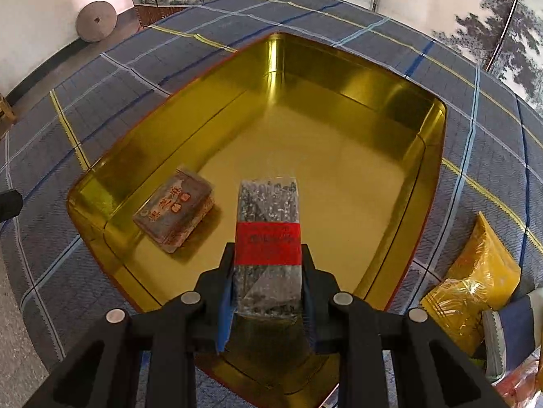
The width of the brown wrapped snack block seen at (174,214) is 34mm.
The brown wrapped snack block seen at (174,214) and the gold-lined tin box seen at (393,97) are 198mm apart.
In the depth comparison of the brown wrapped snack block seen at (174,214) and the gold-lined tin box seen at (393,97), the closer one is the brown wrapped snack block.
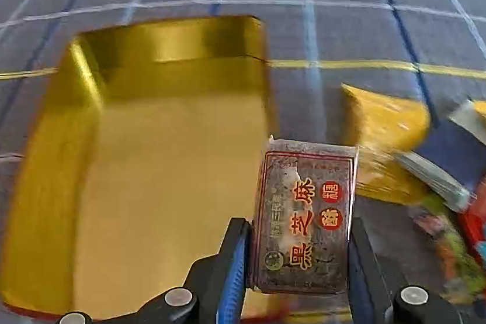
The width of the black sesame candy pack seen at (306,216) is 30mm.
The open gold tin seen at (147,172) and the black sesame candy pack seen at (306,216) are 182mm apart.
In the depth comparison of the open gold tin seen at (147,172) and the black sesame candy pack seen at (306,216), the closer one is the black sesame candy pack.
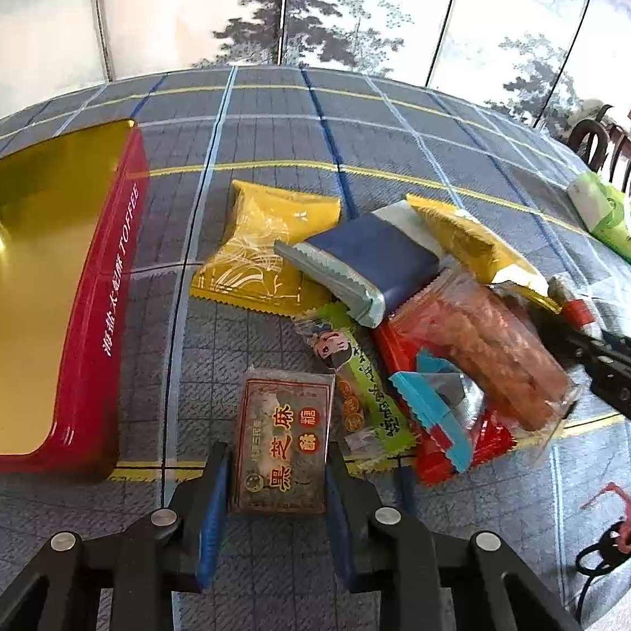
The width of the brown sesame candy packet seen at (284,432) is 30mm.
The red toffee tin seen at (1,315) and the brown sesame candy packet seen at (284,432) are 193mm apart.
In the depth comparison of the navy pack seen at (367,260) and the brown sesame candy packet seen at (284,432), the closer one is the brown sesame candy packet.
